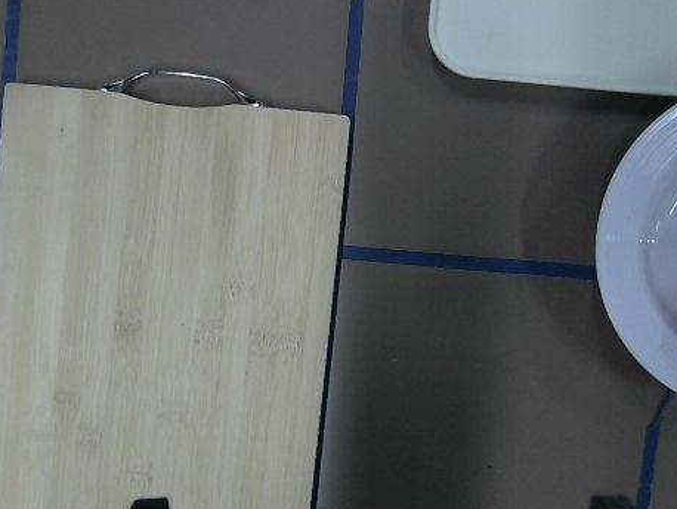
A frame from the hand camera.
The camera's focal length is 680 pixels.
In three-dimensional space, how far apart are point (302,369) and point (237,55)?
224 millimetres
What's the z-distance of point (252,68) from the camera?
480 millimetres
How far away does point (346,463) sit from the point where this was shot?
493 millimetres
